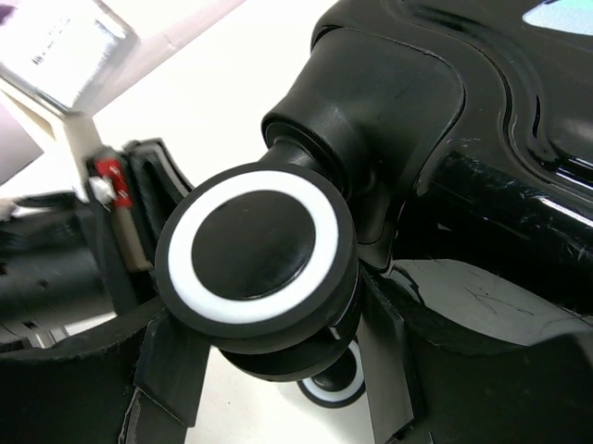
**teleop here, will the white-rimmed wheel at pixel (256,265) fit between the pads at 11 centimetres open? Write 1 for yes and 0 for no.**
1

